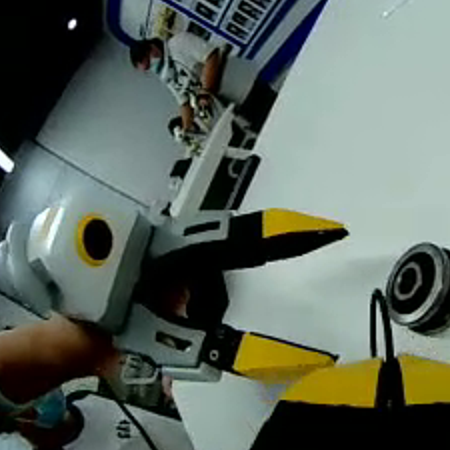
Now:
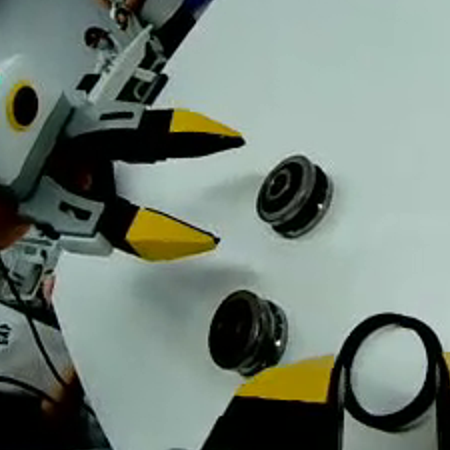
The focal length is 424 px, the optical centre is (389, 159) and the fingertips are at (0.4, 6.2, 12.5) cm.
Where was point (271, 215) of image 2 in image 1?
[405, 317]
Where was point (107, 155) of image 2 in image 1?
[200, 269]
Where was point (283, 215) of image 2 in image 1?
[419, 317]
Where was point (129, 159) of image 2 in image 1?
[227, 267]
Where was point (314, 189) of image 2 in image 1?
out of view
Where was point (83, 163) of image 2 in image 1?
[176, 280]
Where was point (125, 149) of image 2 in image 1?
[218, 260]
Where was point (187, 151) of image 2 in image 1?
[288, 250]
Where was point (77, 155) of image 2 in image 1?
[167, 273]
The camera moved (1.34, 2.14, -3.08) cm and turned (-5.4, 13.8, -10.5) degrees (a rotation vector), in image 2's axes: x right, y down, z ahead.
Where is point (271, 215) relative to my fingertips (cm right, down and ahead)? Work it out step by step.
In image 1: (405, 317)
Lens distortion: too large to triangulate
Depth by eye ≈ 21.7 cm
Right of the camera ≈ -6.3 cm
Down from the camera ≈ 2.9 cm
From the fingertips = (right, down, depth) - fingertips = (-6.3, 2.9, 21.7) - (0.4, 6.2, 12.5) = (-6.7, -3.3, 9.2) cm
Between the fingers? no
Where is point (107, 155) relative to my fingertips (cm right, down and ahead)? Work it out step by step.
In image 1: (200, 269)
Lens distortion: too large to triangulate
Depth by eye ≈ 23.0 cm
Right of the camera ≈ -18.3 cm
Down from the camera ≈ -0.3 cm
From the fingertips = (right, down, depth) - fingertips = (-18.3, -0.3, 23.0) - (0.4, 6.2, 12.5) = (-18.7, -6.5, 10.5) cm
Between the fingers? no
